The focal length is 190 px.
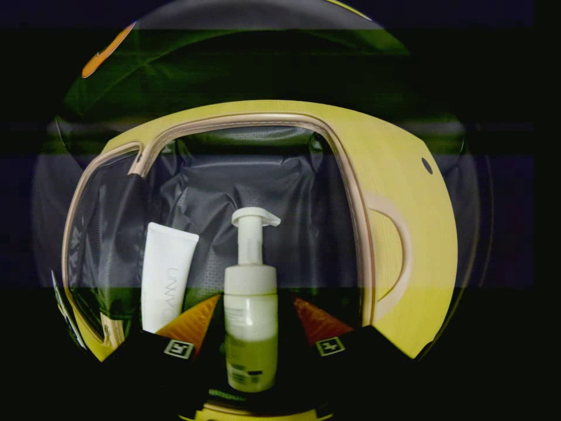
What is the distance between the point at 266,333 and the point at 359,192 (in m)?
0.157

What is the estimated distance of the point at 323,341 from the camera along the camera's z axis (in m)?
0.064

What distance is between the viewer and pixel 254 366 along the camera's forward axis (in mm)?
76

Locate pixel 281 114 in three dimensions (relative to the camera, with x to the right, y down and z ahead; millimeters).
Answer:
(7, -154, 241)

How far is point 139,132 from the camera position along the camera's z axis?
33.3cm

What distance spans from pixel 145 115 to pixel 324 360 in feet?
1.941

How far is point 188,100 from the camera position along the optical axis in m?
0.387

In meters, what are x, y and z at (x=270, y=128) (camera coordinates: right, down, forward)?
(-0.009, -0.132, 0.249)

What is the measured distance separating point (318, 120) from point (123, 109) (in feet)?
1.527

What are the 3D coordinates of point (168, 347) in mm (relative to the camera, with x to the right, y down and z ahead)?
(-44, 64, 49)

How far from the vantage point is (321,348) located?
0.059 m

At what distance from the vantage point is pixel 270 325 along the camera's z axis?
9.5 centimetres

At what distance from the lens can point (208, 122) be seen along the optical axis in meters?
0.238

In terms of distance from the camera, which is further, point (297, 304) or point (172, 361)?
point (297, 304)

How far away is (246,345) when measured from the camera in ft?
0.279

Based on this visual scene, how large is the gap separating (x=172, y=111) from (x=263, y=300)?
0.535m

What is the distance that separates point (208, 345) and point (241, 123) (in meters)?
0.280

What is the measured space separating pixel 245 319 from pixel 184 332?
0.036 meters

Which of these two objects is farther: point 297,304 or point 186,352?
point 297,304

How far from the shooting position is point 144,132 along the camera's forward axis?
1.076ft
